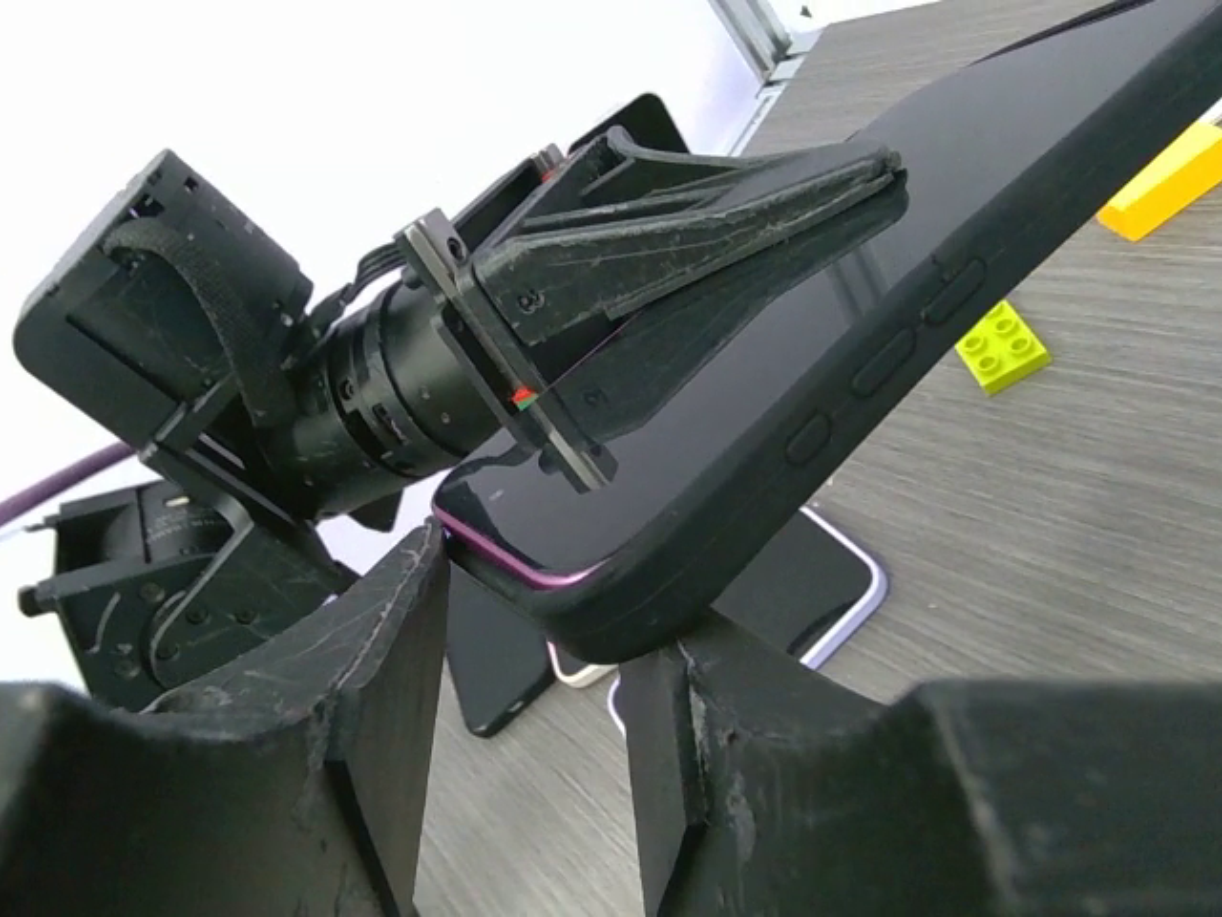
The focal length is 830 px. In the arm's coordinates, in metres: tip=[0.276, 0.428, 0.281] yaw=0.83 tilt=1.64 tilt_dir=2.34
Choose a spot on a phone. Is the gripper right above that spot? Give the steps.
Phone: at (1022, 138)
Where the gripper would land: (1018, 901)
Offset right in the image ≈ 0.098 m
Offset up in the image ≈ 0.026 m
Image right, in the arm's axes = (cos(yaw), sin(yaw)) = (cos(0.83), sin(0.83)) = (0.675, 0.738)
Image up, in the arm's axes = (-sin(yaw), cos(yaw)) = (-0.738, 0.675)
Move = offset right · image right + offset up · image up = 0.098 · (0.675, 0.738) + 0.026 · (-0.738, 0.675) = (0.047, 0.090) m
Target = tip + move = (0.276, 0.428) + (0.047, 0.090) = (0.323, 0.518) m
Distance to move = √(0.047² + 0.090²) = 0.102 m
Lined up (within 0.02 m)? 0.102 ≥ 0.02, so no
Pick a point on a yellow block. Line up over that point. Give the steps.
Yellow block: at (1198, 161)
Where the gripper would land: (1018, 901)
Offset right in the image ≈ 0.194 m
Offset up in the image ≈ 0.265 m
Image right, in the arm's axes = (cos(yaw), sin(yaw)) = (cos(0.83), sin(0.83)) = (0.675, 0.738)
Image up, in the arm's axes = (-sin(yaw), cos(yaw)) = (-0.738, 0.675)
Move = offset right · image right + offset up · image up = 0.194 · (0.675, 0.738) + 0.265 · (-0.738, 0.675) = (-0.065, 0.322) m
Target = tip + move = (0.276, 0.428) + (-0.065, 0.322) = (0.211, 0.750) m
Distance to move = √((-0.065)² + 0.322²) = 0.328 m
Lined up already (within 0.02 m)? 0.328 ≥ 0.02, so no
